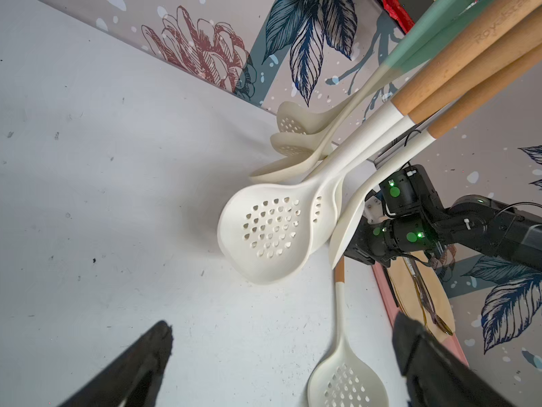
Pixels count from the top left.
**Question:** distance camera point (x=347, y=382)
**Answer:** 371 mm.

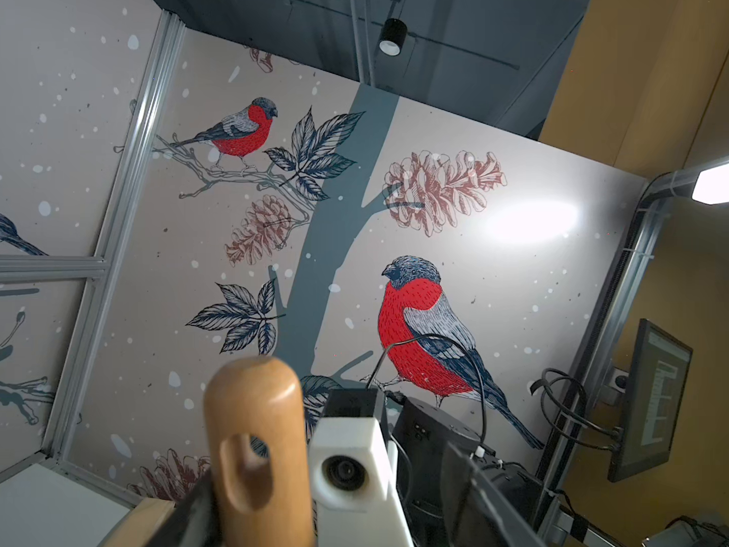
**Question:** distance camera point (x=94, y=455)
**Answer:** 762 mm.

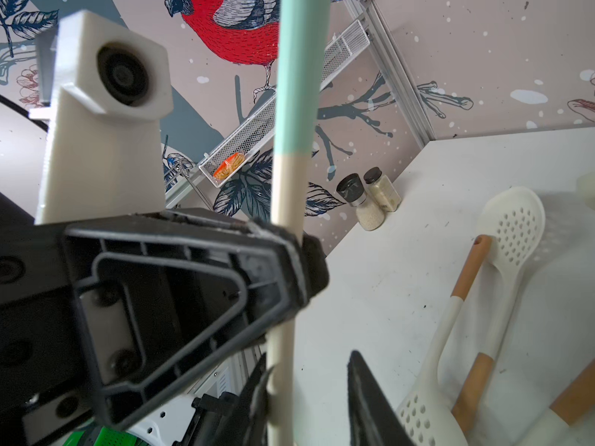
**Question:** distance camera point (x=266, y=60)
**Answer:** 591 mm.

